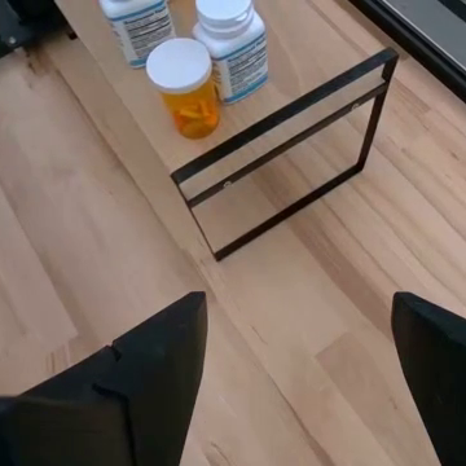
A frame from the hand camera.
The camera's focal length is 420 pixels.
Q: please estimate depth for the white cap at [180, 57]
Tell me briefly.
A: It's roughly 29.5 centimeters from the lens.
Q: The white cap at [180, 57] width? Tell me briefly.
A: Maybe 4.5 centimeters.
